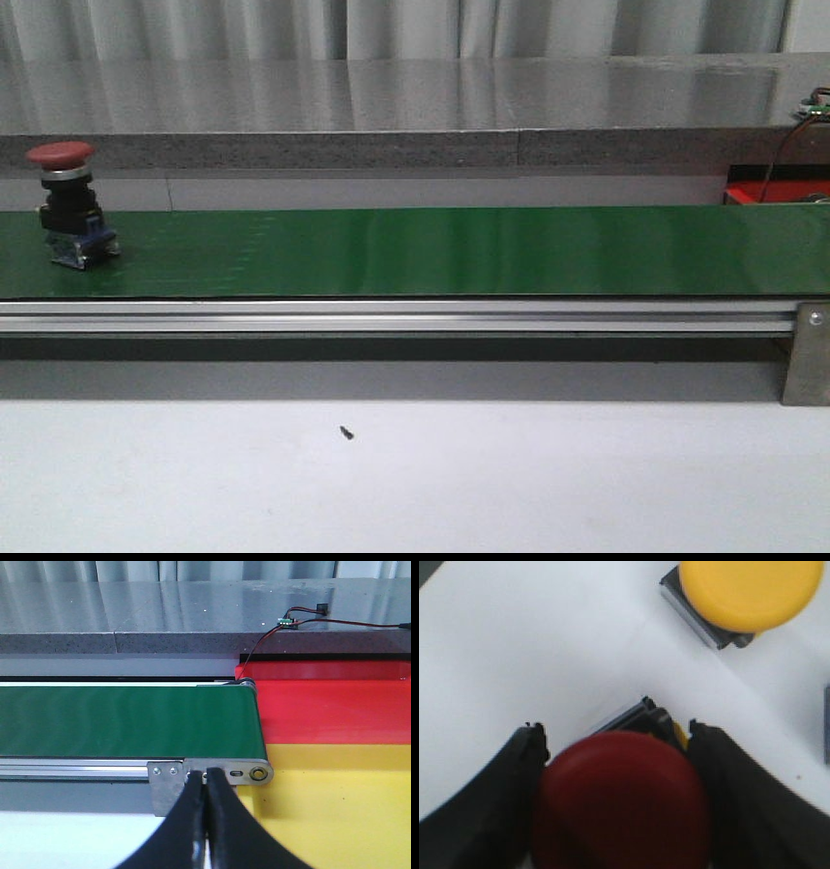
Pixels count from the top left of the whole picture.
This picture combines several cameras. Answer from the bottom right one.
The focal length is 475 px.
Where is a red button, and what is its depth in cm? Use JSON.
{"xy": [620, 812], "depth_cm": 9.3}
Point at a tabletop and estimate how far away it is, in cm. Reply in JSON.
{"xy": [547, 634], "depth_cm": 20.9}
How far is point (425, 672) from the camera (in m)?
0.211
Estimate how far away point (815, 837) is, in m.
0.066
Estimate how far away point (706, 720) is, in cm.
20.4
